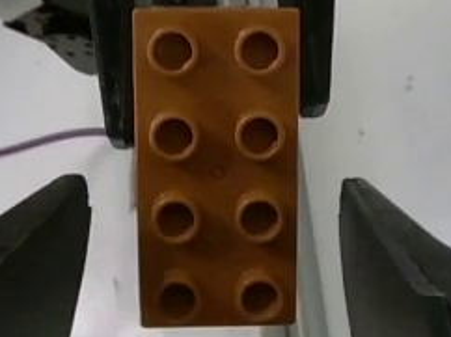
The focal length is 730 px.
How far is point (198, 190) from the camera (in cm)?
14.1
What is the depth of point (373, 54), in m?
0.434
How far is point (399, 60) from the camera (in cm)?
41.9
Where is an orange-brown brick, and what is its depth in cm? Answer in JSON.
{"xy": [213, 69], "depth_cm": 13.9}
